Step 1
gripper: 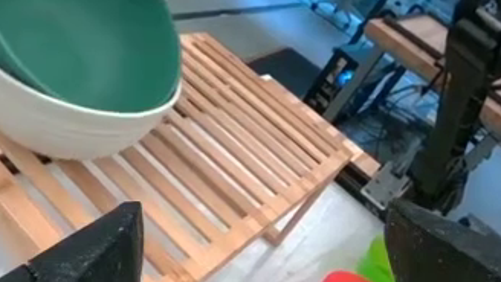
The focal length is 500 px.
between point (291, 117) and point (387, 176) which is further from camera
point (387, 176)

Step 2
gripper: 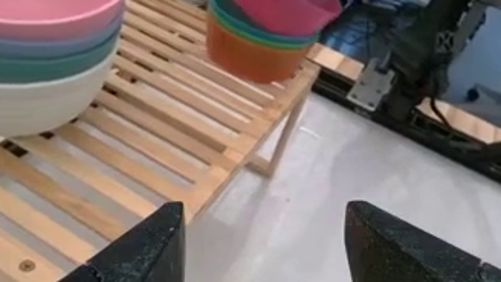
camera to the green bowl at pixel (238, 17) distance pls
475 mm

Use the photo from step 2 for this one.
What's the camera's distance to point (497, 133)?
914 mm

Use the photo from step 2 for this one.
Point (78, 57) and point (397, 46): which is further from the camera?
point (397, 46)

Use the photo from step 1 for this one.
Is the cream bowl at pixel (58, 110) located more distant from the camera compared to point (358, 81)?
nope

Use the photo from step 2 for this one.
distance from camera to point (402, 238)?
86 mm

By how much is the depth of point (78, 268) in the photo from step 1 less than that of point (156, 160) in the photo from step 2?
311 mm

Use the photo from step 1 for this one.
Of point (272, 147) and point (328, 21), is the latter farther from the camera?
yep

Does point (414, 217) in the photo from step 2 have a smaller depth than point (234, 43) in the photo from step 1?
yep

